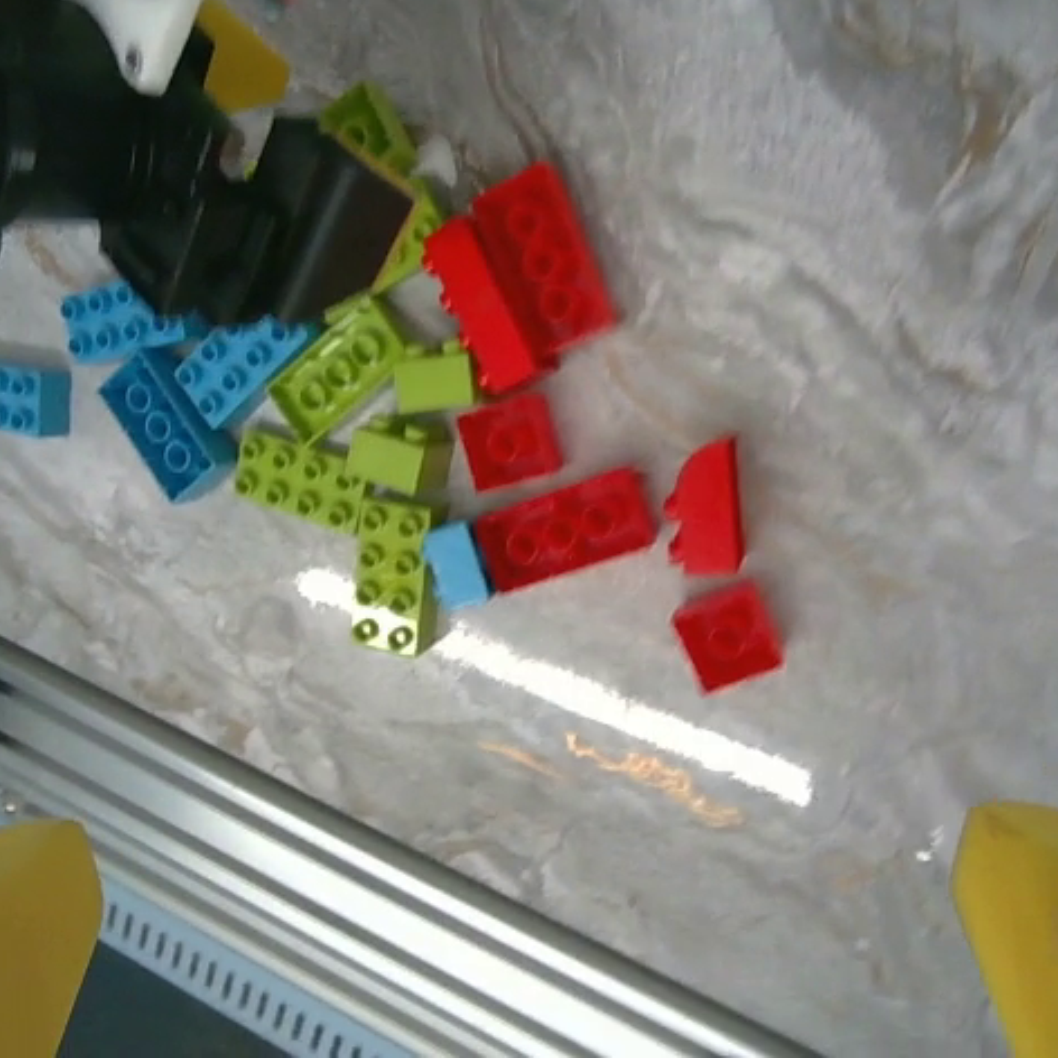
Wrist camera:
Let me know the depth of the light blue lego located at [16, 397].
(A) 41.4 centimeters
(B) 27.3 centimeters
(A) 41.4 centimeters
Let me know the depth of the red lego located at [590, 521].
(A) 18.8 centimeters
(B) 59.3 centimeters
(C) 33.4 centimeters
(C) 33.4 centimeters
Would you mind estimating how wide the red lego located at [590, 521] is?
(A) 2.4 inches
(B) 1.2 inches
(B) 1.2 inches
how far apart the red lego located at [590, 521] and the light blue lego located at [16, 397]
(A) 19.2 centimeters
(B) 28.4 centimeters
(B) 28.4 centimeters
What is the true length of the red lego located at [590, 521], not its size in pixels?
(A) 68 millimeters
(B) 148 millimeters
(A) 68 millimeters
